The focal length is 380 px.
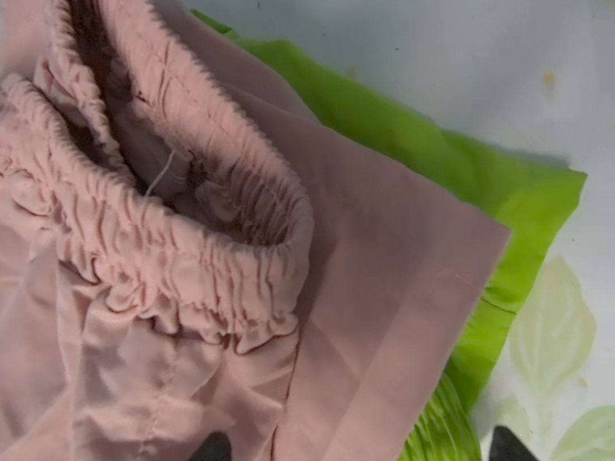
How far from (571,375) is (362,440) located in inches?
3.68

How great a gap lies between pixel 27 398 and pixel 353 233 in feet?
0.408

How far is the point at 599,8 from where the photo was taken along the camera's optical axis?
0.453 ft

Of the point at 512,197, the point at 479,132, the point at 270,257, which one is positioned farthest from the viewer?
the point at 479,132

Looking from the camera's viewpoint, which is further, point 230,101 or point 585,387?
point 585,387

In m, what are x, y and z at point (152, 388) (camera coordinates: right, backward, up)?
(-0.046, -0.123, -0.045)

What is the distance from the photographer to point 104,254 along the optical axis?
13.3cm

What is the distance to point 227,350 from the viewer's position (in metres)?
0.126

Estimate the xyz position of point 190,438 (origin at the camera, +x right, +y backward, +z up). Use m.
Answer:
(-0.035, -0.126, -0.061)

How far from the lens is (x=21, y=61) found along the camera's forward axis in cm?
20.8

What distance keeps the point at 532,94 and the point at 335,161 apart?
0.310ft

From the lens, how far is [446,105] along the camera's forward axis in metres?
0.168

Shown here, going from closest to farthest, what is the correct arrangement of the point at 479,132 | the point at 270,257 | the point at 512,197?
the point at 270,257
the point at 512,197
the point at 479,132

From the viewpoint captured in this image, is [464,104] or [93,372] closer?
[93,372]

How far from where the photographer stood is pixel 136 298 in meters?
0.130

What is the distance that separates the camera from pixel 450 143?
0.158 m

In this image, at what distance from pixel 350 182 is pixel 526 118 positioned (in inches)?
3.50

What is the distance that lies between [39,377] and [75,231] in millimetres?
50

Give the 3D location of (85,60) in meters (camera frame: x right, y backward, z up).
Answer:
(-0.079, -0.150, 0.058)

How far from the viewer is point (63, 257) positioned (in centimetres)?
14.3

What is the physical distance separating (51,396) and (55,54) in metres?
0.110

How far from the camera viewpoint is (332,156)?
126mm
